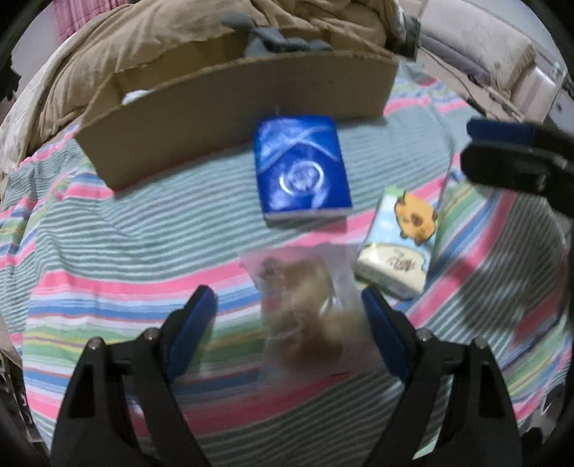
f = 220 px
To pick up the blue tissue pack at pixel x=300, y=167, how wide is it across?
About 0.054 m
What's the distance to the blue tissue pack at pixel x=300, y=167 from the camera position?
About 0.126 m
